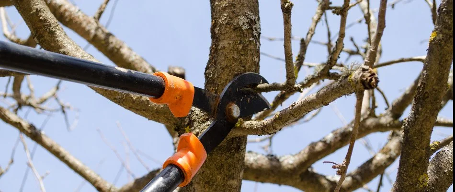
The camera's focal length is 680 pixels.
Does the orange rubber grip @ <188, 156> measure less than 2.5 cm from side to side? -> Nope
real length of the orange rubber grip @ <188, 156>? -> around 6.9 cm
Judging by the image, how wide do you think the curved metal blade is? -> My estimate is 4.7 cm.
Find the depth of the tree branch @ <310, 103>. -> About 80.8 cm from the camera.
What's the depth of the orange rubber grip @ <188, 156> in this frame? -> Roughly 87.2 cm.
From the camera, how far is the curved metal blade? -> Approximately 95.7 cm.
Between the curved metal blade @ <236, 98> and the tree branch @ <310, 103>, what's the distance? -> About 17.2 cm apart.
